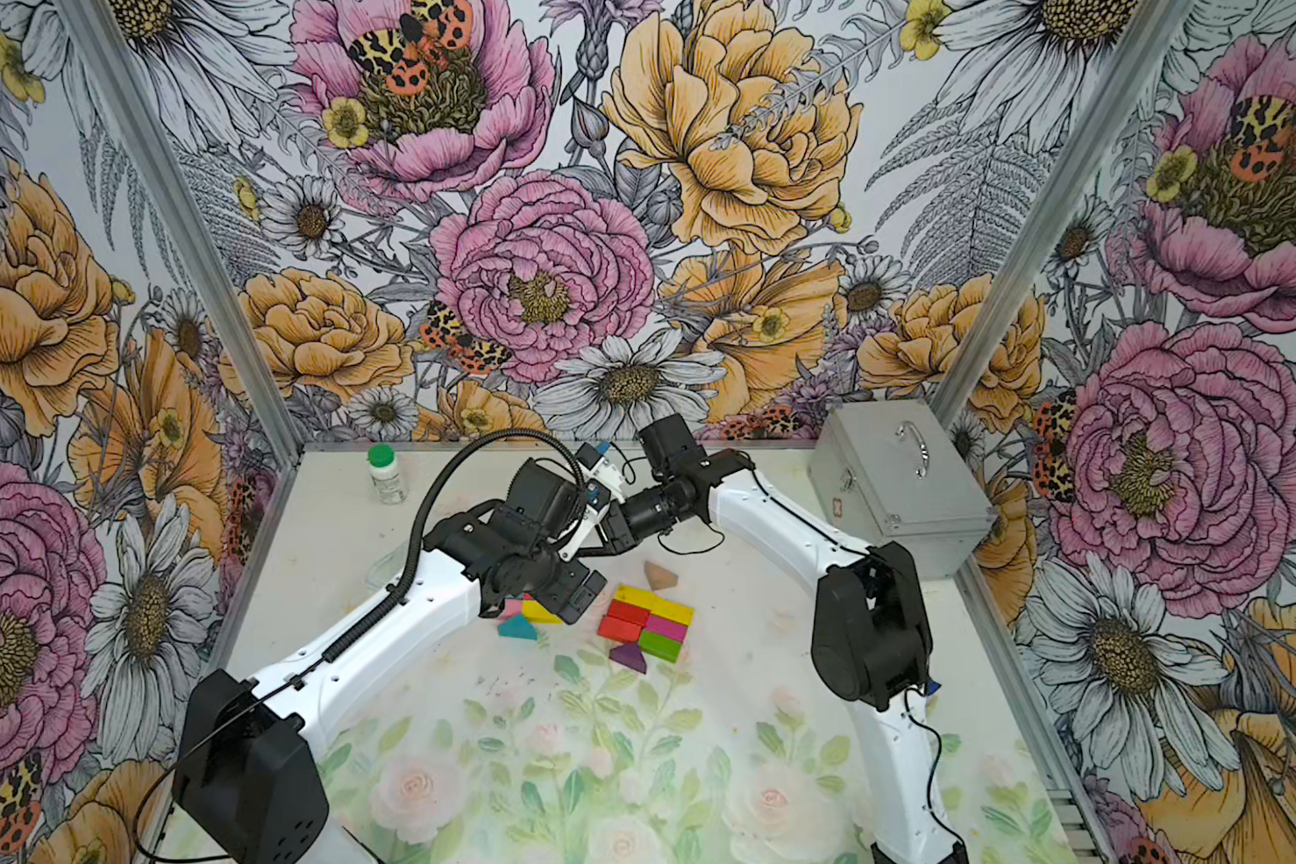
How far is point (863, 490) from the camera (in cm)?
100.2
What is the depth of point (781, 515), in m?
0.666
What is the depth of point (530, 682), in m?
0.944
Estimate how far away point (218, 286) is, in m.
0.994
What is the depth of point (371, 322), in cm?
107.8
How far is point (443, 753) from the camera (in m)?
0.883
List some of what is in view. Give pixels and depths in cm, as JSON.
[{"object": "red block", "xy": [632, 614], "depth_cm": 100.4}, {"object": "teal block", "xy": [519, 626], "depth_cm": 98.0}, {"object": "red block", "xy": [609, 626], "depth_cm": 98.4}, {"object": "purple triangle block", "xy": [628, 654], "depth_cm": 95.1}, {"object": "yellow block long", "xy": [660, 607], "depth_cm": 101.3}, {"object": "natural wood triangle block", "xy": [659, 578], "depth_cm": 103.8}]
